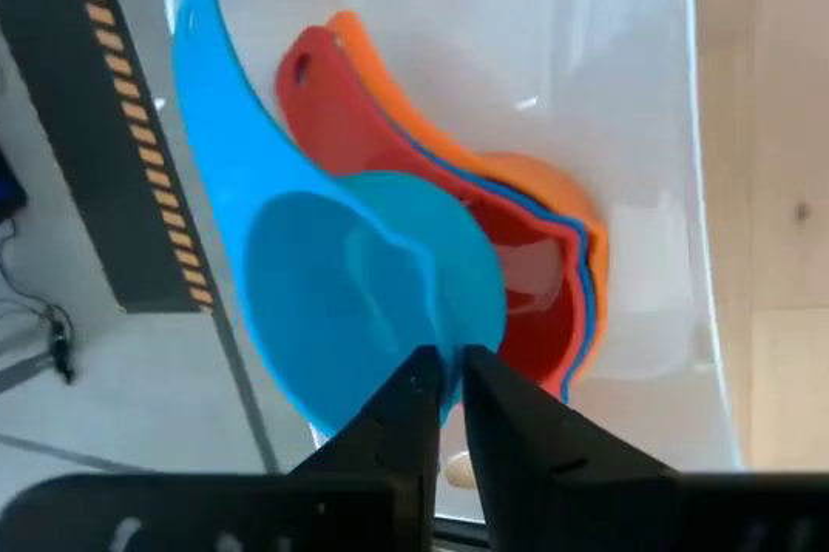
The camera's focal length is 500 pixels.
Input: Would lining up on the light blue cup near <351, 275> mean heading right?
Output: no
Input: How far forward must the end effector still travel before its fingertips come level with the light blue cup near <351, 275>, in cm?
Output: Approximately 2.7 cm.
